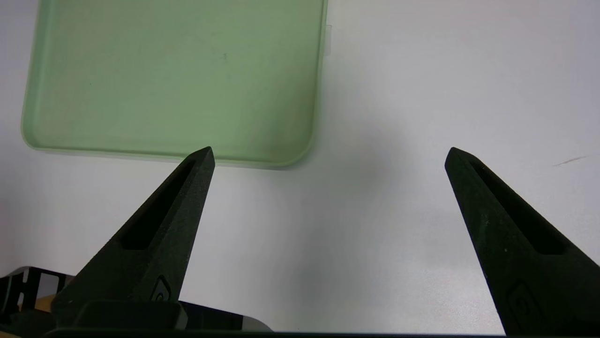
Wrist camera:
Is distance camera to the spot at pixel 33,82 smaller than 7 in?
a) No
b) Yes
a)
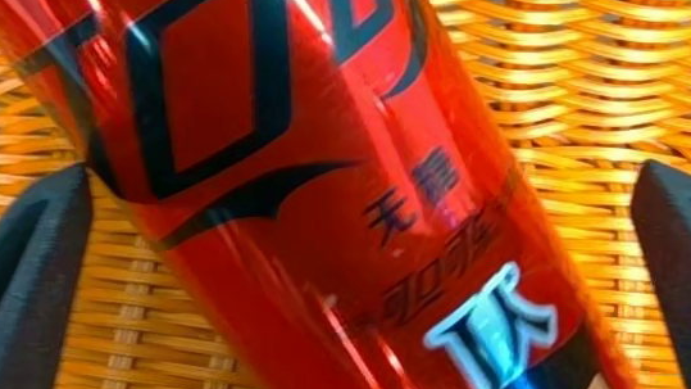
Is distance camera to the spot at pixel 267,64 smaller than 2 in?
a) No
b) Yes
a)
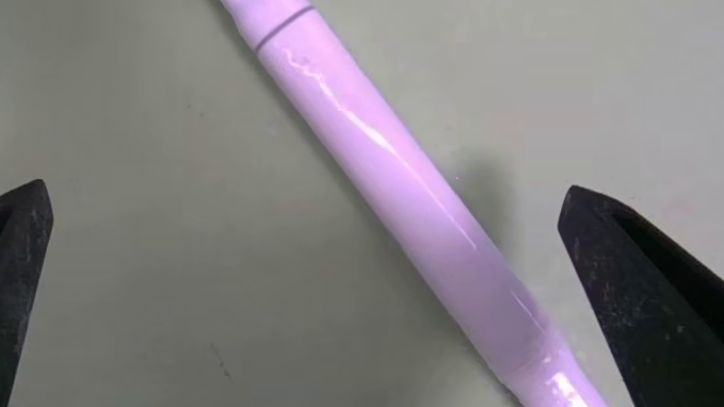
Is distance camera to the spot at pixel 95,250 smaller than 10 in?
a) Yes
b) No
a)
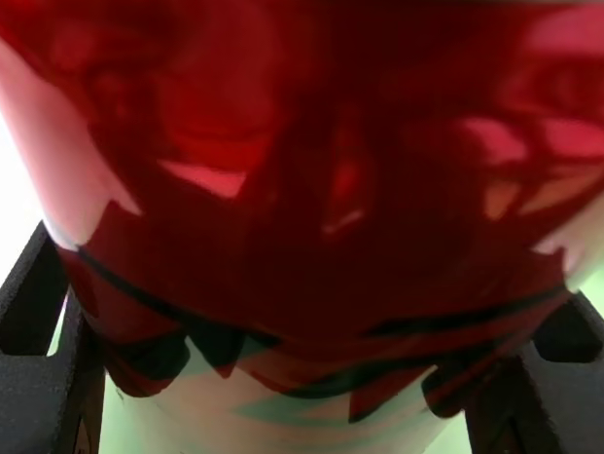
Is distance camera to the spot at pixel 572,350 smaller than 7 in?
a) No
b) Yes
b)
